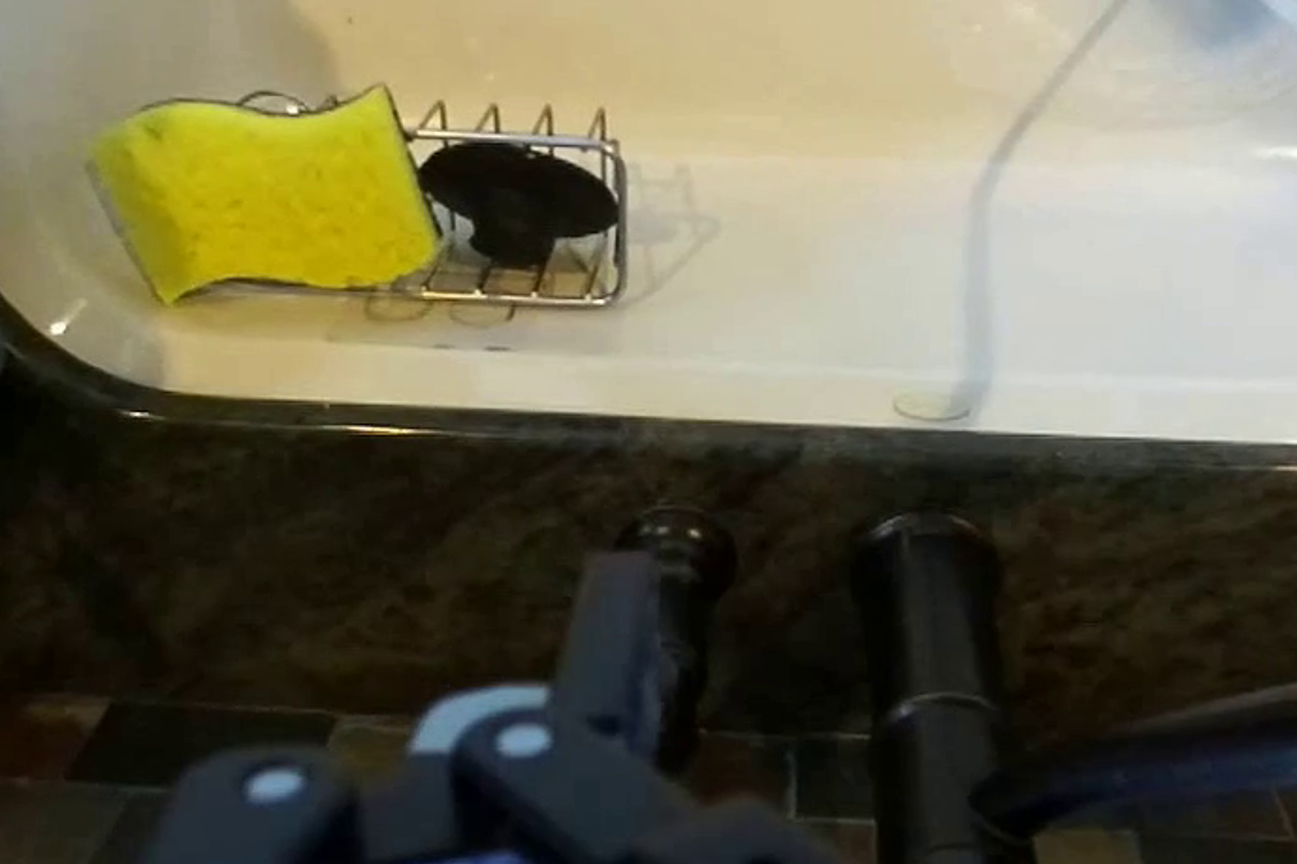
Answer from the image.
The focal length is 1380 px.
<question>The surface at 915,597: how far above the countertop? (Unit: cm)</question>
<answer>4.4 centimetres.</answer>
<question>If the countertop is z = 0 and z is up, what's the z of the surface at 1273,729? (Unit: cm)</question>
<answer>22.2 centimetres.</answer>
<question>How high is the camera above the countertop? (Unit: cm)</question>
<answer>45.9 centimetres.</answer>
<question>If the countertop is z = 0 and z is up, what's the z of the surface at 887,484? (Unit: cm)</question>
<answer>0.0 centimetres.</answer>
